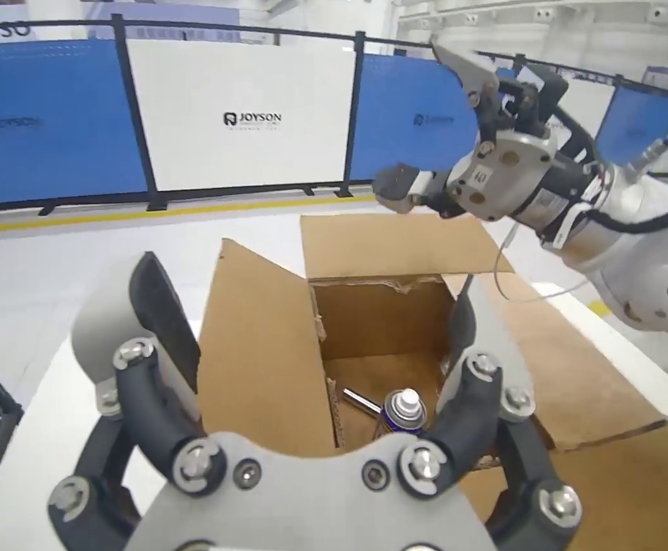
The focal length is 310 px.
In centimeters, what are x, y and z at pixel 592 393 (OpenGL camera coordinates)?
(24.7, -11.3, -29.8)

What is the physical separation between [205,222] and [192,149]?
520 mm

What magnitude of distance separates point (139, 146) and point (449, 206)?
2257 mm

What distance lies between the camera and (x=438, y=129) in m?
2.567

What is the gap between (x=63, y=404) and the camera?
0.382 metres

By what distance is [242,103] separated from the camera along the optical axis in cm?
195.0

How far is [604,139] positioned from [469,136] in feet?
6.189

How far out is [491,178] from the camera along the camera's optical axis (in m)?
0.239

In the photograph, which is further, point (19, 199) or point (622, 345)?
point (19, 199)

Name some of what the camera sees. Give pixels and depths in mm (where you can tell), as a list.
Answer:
- white cap (405, 411)
- thin metal rod (359, 401): 425 mm

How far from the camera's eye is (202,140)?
199.7 cm

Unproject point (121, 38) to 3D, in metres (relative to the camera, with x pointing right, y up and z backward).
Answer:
(-1.209, 1.353, -1.518)

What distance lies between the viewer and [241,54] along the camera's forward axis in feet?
5.861

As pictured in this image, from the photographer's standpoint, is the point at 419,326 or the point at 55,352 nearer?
the point at 419,326

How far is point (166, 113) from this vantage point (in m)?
1.820

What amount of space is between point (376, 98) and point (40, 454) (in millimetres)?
2554

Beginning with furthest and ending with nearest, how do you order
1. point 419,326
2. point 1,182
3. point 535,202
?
1. point 1,182
2. point 419,326
3. point 535,202

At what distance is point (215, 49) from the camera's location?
1.720 m
